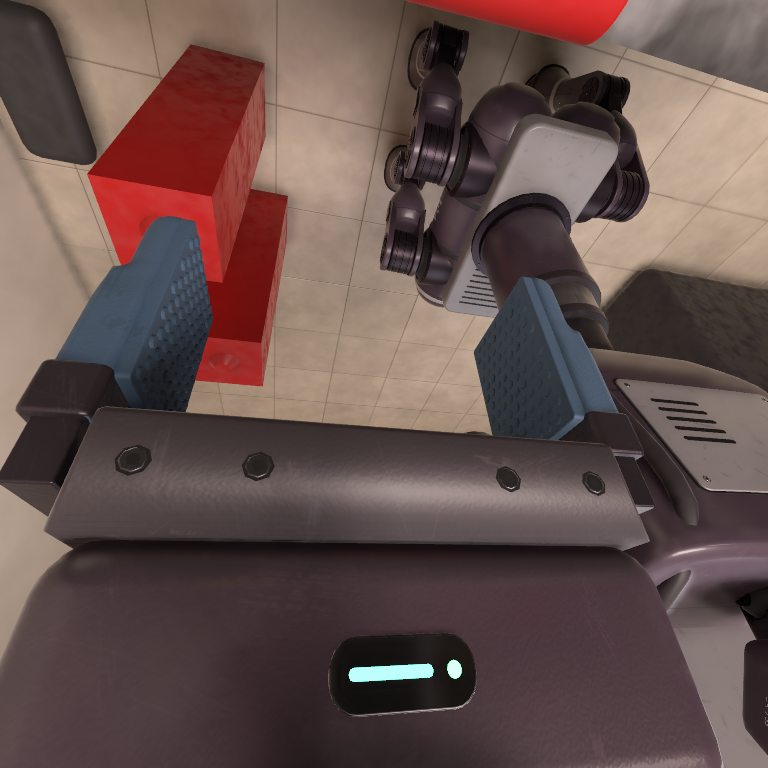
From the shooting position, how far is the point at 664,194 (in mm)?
1373

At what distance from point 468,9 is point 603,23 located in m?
0.09

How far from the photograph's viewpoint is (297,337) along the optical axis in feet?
6.15

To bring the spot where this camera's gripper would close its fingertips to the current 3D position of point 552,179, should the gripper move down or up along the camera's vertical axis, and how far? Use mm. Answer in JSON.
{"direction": "up", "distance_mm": 341}

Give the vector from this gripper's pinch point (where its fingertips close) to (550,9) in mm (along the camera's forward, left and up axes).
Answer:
(118, -112, 208)

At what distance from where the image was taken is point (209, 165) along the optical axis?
69.0 cm

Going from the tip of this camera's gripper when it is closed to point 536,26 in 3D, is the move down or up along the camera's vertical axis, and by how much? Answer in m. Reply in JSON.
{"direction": "up", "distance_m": 0.210}

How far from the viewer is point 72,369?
2.73 inches

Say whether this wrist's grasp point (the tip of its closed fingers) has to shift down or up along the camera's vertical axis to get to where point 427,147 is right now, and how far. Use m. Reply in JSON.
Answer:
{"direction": "up", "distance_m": 0.400}

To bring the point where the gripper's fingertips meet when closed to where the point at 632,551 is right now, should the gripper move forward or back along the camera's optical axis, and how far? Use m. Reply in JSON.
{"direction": "forward", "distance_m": 0.166}

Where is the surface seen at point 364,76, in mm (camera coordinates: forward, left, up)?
(1058, 53, 832)

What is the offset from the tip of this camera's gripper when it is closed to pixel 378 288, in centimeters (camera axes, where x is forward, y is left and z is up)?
(152.6, 1.6, 37.6)

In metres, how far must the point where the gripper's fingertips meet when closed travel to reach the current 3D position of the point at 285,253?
1.49

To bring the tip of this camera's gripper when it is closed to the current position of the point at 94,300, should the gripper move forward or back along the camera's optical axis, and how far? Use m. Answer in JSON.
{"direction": "back", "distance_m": 0.047}

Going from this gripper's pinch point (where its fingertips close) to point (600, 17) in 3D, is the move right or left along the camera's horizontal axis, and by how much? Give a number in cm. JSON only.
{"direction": "right", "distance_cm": 14.6}

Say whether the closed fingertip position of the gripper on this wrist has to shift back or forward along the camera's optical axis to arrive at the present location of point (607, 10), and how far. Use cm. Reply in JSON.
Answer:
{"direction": "forward", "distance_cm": 11.8}

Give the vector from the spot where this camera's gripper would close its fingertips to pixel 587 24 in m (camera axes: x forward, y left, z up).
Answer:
(0.126, -0.140, 0.206)

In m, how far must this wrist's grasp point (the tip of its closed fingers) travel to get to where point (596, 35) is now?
0.29
